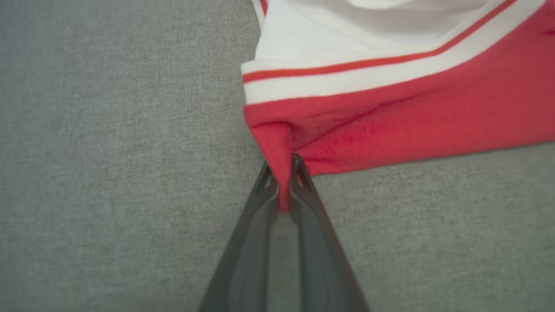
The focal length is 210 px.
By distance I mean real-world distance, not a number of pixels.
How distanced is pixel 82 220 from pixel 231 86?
0.330ft

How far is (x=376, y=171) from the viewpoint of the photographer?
10.0cm

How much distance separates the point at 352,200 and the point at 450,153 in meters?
0.053

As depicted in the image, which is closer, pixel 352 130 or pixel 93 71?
pixel 352 130

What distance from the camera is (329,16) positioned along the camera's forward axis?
12.0 centimetres

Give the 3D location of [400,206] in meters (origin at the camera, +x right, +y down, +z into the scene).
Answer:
(0.057, 0.026, 0.096)

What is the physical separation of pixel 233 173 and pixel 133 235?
2.18 inches

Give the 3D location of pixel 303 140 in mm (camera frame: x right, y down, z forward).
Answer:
(12, -4, 98)

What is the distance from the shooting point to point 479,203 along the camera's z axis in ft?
0.310

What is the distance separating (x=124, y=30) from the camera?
0.431 ft

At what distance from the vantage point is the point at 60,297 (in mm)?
95

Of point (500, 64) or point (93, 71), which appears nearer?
point (500, 64)

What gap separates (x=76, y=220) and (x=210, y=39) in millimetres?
119

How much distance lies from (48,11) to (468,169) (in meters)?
0.295

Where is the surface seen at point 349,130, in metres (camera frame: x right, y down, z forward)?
(0.035, -0.009, 0.100)

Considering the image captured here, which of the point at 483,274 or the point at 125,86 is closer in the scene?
the point at 483,274

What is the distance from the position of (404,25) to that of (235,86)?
9.9 cm

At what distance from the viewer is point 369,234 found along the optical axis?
95 millimetres

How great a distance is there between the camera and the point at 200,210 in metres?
0.099

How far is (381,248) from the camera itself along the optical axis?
0.093 meters

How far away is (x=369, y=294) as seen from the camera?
3.59 inches
